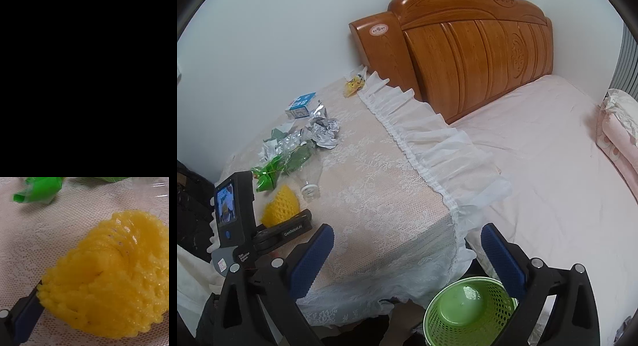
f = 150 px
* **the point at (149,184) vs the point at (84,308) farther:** The point at (149,184).
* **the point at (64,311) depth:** 0.076m.
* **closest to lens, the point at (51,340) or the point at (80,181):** The point at (51,340).
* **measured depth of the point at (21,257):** 0.136m.
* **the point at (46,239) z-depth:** 0.138m.
